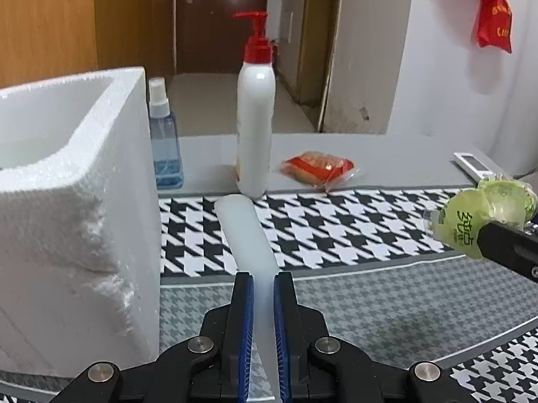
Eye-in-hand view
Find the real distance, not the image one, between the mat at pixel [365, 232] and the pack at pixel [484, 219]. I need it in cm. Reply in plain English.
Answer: The direct distance between the mat at pixel [365, 232] and the pack at pixel [484, 219] works out to 20.0 cm.
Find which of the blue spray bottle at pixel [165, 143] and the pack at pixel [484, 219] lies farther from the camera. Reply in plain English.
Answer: Of the blue spray bottle at pixel [165, 143] and the pack at pixel [484, 219], the one farther from the camera is the blue spray bottle.
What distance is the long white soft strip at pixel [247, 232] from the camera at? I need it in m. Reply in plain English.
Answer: Seen from the camera, the long white soft strip at pixel [247, 232] lies at a depth of 0.136 m.
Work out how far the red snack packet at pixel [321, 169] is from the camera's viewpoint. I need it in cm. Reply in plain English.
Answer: The red snack packet at pixel [321, 169] is at a depth of 38.7 cm.
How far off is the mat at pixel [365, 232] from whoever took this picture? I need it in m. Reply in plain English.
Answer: The distance from the camera to the mat at pixel [365, 232] is 0.330 m.
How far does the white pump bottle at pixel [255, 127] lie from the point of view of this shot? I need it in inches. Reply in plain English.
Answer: The camera sees the white pump bottle at pixel [255, 127] at a depth of 12.5 in.
